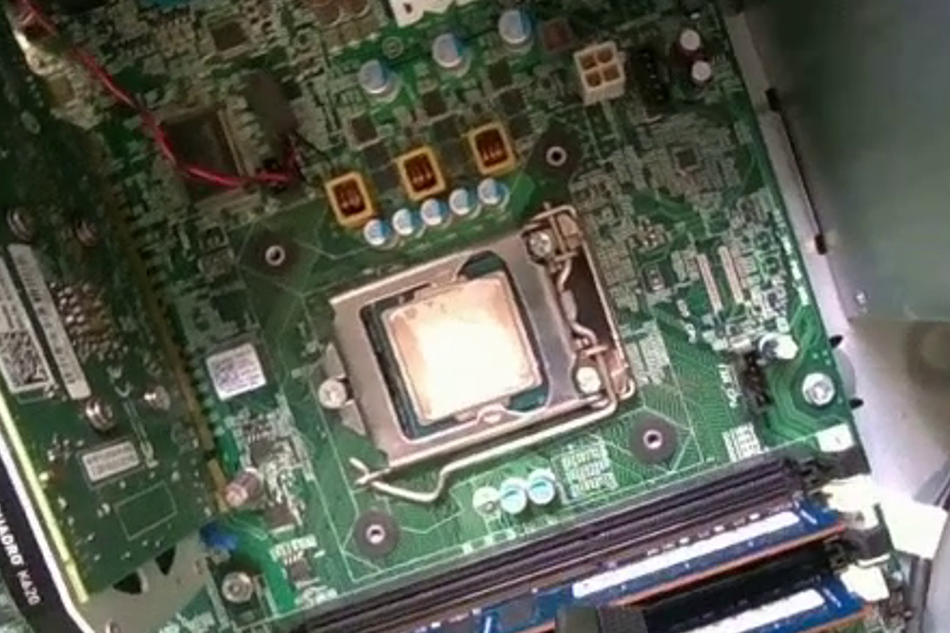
As seen in the frame, should the CPU socket be carried up or down to reach the motherboard at (361, 253)?
=> up
Is the CPU socket too wide to grasp if the fingers open to 3 inches? Return a boolean.
=> false
